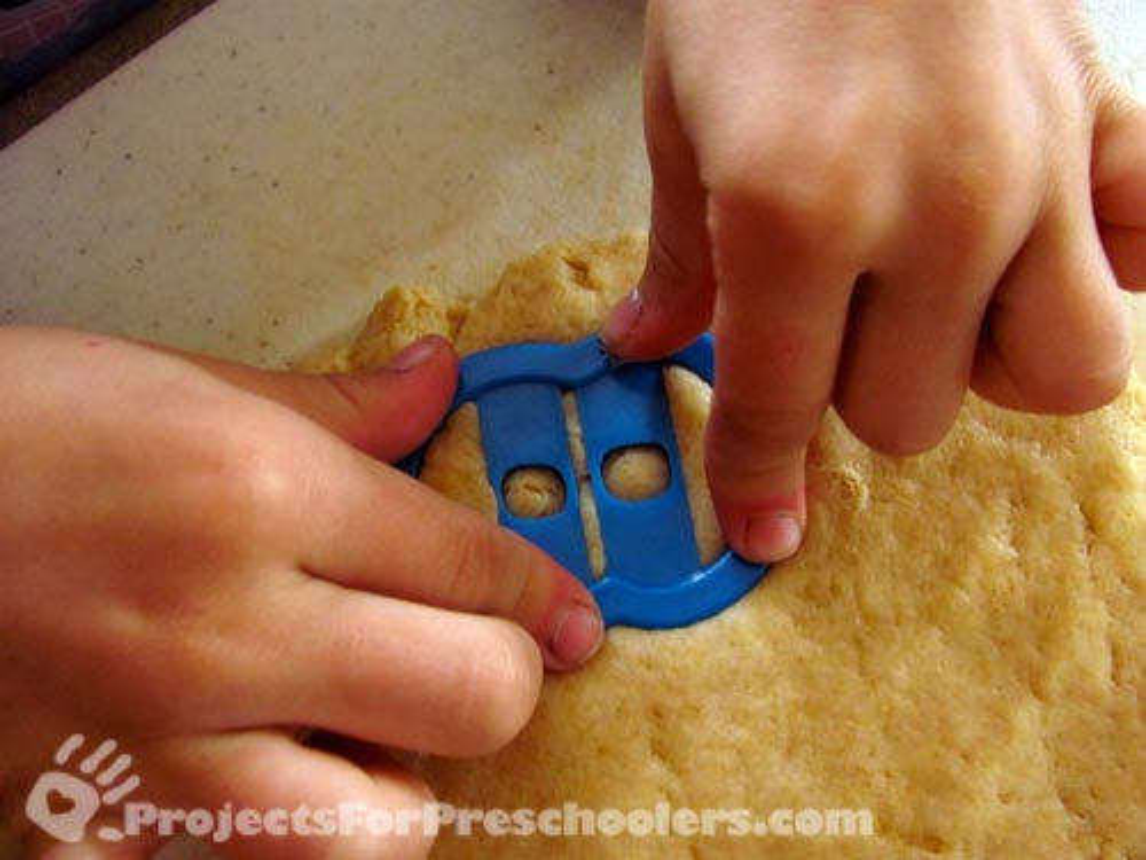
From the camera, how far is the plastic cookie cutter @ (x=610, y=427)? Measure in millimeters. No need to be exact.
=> 293
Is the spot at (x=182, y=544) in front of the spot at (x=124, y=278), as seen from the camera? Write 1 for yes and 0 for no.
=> 1
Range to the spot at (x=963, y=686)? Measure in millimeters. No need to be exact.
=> 273
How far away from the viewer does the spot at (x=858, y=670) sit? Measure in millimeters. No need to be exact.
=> 275
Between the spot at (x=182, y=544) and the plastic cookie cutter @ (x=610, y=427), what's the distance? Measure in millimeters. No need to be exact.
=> 78
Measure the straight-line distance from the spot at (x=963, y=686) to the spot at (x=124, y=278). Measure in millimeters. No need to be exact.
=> 165
